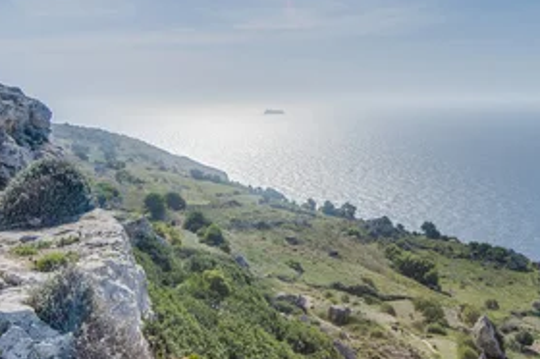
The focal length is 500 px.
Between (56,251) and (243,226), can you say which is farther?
(243,226)

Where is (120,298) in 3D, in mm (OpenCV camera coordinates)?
(-2075, 1697, 7628)

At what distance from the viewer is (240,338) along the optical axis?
15.4 m

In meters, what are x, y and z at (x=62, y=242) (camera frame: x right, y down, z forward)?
(-3.45, 1.06, 9.15)

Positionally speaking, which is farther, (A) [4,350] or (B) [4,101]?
(B) [4,101]

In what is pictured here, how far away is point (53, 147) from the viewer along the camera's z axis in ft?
131

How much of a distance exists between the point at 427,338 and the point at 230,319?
98.9 feet

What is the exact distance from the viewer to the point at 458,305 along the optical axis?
2244 inches

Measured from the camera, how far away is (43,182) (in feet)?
35.3

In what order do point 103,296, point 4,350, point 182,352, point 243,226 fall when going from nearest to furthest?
point 4,350 < point 103,296 < point 182,352 < point 243,226

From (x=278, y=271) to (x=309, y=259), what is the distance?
10.00m

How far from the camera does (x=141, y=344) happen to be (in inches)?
269

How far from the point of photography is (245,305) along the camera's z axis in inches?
876

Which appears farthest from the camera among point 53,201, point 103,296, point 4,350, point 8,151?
point 8,151

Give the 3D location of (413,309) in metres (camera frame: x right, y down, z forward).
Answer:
(15.55, 13.80, 51.90)

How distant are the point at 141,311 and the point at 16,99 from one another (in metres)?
34.0

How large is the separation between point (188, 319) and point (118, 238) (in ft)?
13.5

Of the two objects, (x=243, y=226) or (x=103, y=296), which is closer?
(x=103, y=296)

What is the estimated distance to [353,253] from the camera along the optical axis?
74254 mm

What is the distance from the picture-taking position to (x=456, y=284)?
68438 millimetres

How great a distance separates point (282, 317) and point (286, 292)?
19947mm

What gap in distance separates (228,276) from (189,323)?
16049 millimetres

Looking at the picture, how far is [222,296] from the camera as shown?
22.9m
